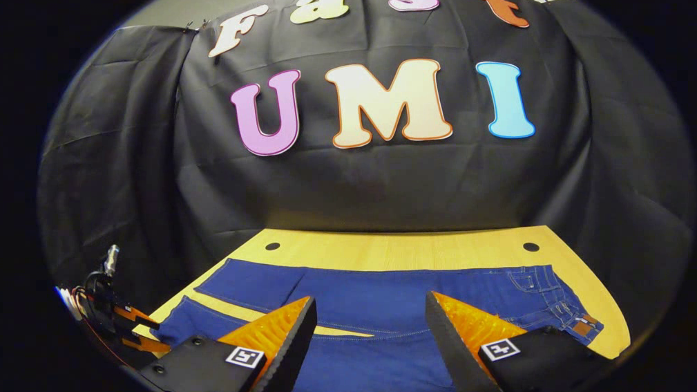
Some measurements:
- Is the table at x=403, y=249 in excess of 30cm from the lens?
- yes
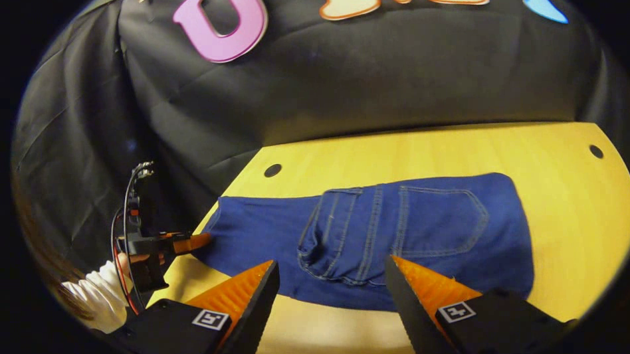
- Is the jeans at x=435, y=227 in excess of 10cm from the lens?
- yes
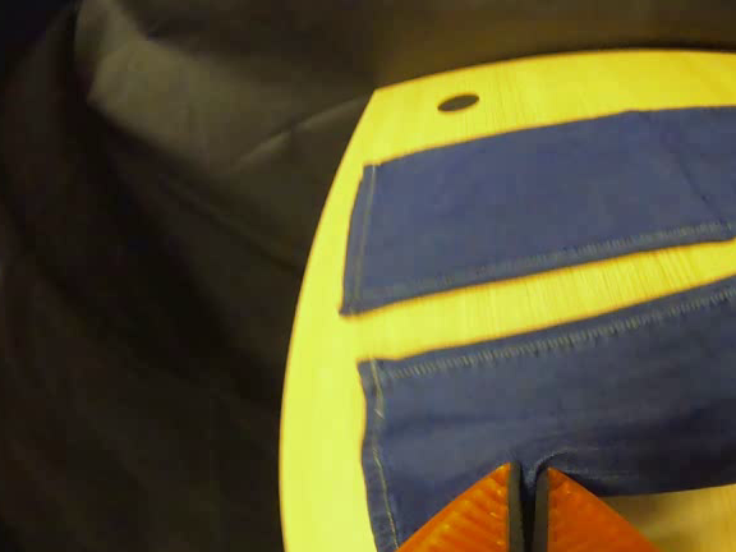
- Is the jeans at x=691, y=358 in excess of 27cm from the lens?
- no
